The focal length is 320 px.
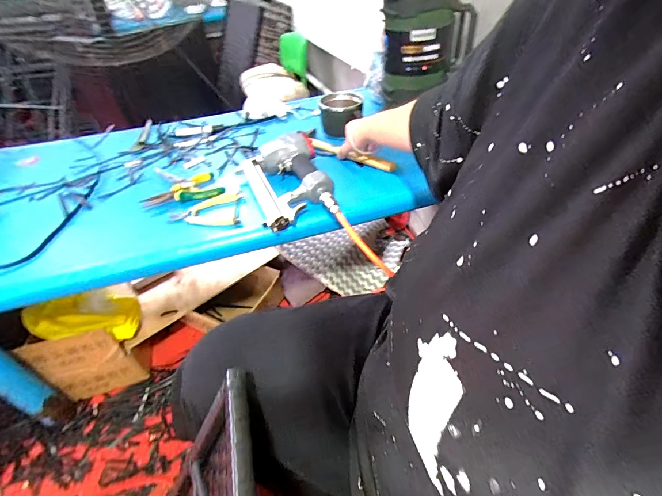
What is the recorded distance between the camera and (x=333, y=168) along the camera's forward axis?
70.9 centimetres

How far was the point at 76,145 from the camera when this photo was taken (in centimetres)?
86.6

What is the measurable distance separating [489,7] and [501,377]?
0.805m

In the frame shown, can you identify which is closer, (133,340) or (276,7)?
(133,340)

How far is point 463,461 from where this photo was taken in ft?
0.560

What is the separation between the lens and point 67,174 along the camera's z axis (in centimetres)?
74.8

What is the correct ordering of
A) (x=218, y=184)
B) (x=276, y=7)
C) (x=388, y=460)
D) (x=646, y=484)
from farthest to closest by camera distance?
(x=276, y=7), (x=218, y=184), (x=388, y=460), (x=646, y=484)

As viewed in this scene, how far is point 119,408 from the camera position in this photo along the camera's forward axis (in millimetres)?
833

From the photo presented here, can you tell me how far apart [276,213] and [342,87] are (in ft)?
3.997

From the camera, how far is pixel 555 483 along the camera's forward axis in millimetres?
136

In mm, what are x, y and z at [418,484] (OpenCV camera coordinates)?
(64, 175, 240)

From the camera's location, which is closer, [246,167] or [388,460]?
[388,460]

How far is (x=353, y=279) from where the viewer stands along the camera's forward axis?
106.5 centimetres

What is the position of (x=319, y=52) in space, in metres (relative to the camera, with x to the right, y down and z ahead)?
(-0.058, -1.009, 1.671)

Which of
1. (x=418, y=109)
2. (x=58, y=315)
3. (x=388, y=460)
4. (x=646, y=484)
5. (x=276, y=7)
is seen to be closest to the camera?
(x=646, y=484)

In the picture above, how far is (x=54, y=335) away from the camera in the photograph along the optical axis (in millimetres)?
742

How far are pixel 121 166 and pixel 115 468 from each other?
701mm

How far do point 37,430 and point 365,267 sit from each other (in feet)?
3.206

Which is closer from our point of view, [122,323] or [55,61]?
[122,323]

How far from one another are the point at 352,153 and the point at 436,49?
0.277 metres

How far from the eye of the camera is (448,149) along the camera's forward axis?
1.094ft

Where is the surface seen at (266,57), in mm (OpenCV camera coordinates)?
(-411, -1218, 2078)

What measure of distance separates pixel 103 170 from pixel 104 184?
0.070 metres
